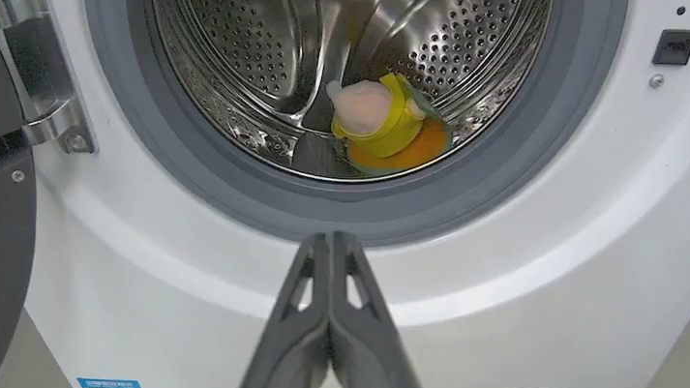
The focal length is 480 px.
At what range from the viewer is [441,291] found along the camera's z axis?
1.377 ft

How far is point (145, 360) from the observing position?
1.530 ft

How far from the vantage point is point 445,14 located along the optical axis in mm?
653

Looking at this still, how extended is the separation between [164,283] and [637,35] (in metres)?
0.401

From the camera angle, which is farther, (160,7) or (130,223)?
(130,223)

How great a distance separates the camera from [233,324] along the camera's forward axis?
1.413 ft

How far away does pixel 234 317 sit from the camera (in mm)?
426

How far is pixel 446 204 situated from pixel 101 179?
275 millimetres

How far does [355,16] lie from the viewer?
25.93 inches

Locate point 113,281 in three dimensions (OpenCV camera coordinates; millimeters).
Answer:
(-205, 77, 407)

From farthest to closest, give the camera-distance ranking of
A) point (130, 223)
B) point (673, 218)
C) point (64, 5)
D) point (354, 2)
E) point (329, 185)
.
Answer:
point (354, 2) > point (329, 185) > point (130, 223) > point (673, 218) > point (64, 5)

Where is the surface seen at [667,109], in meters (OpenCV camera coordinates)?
(0.220, -0.058, 0.324)

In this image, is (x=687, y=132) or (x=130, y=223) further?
(x=130, y=223)

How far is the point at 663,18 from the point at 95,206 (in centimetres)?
42.8

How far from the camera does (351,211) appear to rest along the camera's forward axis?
41.2 centimetres

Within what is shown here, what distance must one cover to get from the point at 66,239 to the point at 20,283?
0.068 m

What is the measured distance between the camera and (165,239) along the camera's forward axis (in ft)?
1.324

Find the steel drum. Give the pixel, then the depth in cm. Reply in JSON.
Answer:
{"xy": [267, 29], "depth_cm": 66.4}
